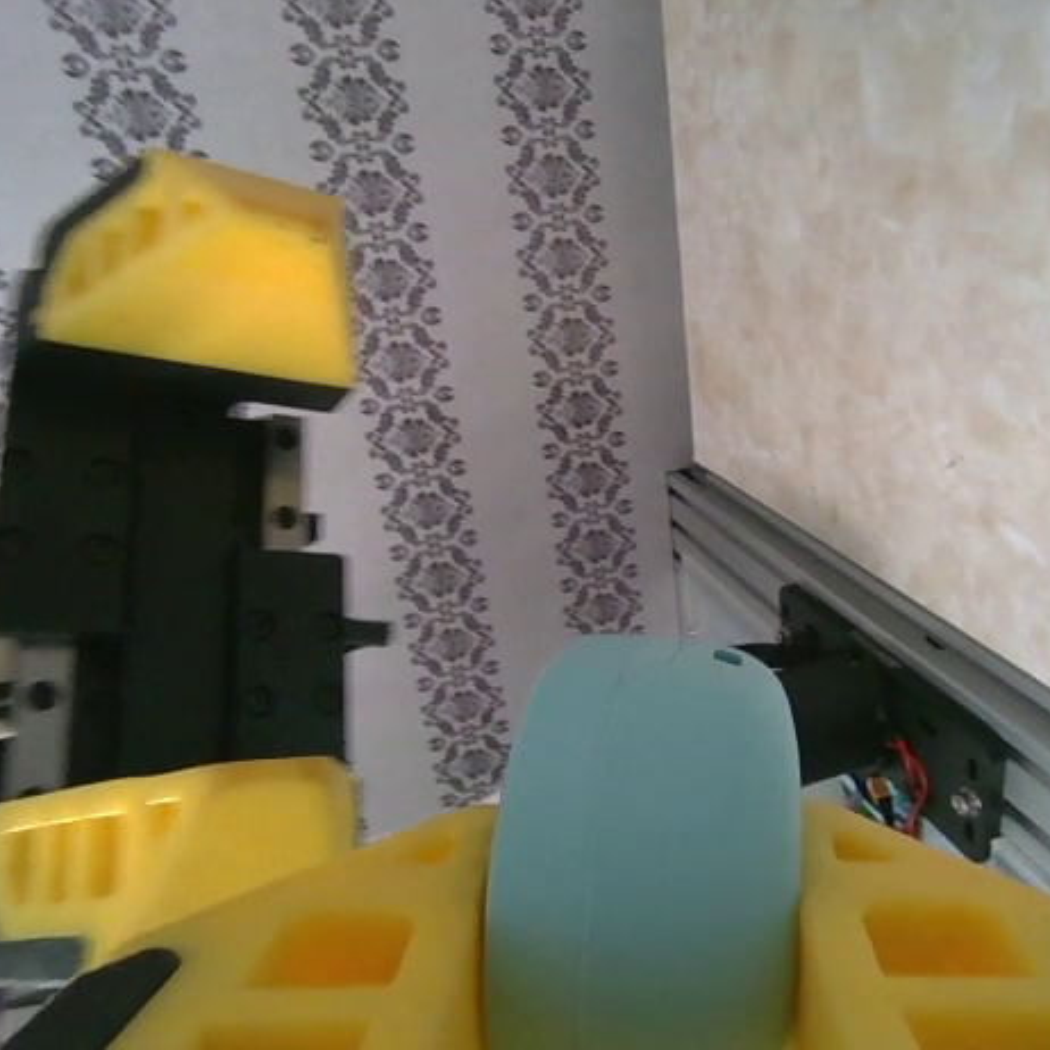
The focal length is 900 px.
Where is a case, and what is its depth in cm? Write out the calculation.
Position in the image: (637, 846)
Opposite edges: (494, 840), (800, 848)
Apparent size = √((800 - 494)² + (848 - 840)²) = 306 px
Real size ≈ 2.5 cm
Depth = focal length × real size / apparent size = 900 × 2.5 / 306 = 7.4 cm
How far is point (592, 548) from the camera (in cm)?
76.3
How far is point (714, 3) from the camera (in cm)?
51.9
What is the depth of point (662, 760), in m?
0.074
